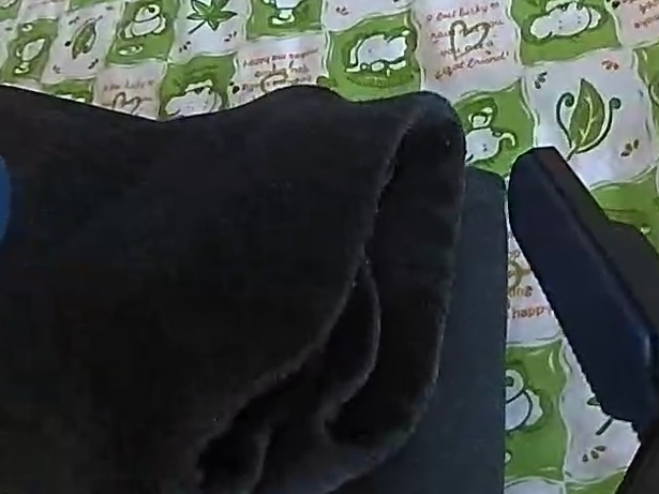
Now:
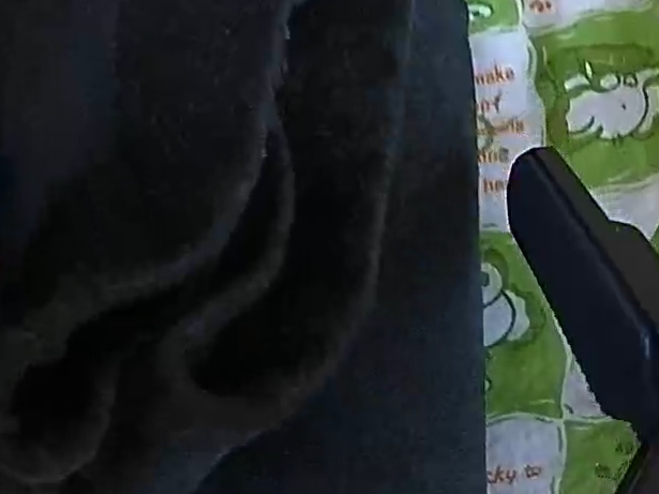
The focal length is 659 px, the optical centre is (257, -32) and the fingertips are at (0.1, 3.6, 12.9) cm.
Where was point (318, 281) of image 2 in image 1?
[398, 371]
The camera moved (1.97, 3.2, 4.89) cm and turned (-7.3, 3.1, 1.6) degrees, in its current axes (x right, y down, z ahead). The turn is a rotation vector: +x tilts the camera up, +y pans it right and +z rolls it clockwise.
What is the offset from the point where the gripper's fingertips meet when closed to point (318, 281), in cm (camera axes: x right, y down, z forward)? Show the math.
Same point in image 1: (398, 371)
Lens distortion: too large to triangulate
Depth by eye ~ 9.9 cm
Right of the camera ~ 1.0 cm
Down from the camera ~ 5.1 cm
From the fingertips = (right, down, depth) - fingertips = (1.0, 5.1, 9.9) - (0.1, 3.6, 12.9) = (0.9, 1.5, -3.0) cm
Would the fingertips close on that exact spot? maybe
